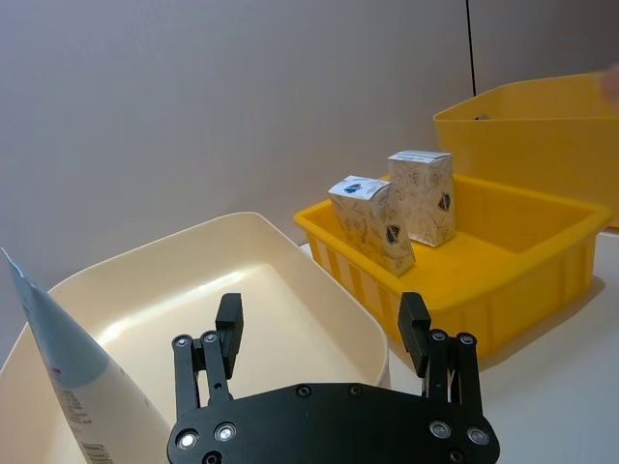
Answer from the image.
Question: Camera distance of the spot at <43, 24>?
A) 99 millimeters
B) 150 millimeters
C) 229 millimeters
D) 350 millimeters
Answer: D

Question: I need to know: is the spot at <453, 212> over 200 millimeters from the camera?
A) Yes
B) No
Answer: A

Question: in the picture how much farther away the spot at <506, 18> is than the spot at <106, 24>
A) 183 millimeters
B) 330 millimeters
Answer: A

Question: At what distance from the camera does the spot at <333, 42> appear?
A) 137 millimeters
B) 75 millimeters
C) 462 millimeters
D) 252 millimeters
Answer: C

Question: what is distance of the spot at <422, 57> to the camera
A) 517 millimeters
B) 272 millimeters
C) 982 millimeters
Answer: A

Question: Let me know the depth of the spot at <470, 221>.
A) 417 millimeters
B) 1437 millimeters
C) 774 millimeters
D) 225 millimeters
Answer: A

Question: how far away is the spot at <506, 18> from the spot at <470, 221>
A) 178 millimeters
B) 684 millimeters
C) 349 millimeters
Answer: C

